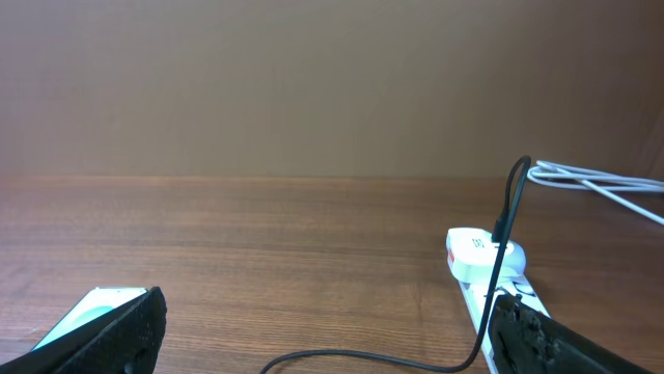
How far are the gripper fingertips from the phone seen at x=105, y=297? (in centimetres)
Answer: 35.8 centimetres.
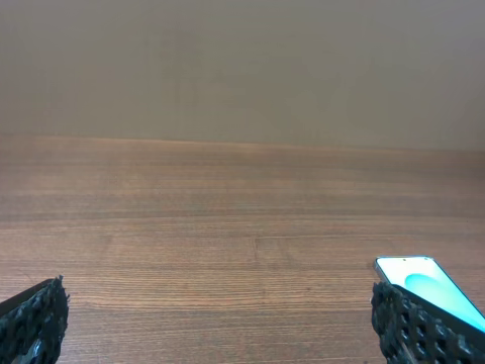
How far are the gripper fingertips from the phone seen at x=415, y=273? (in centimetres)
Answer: 32.6 centimetres.
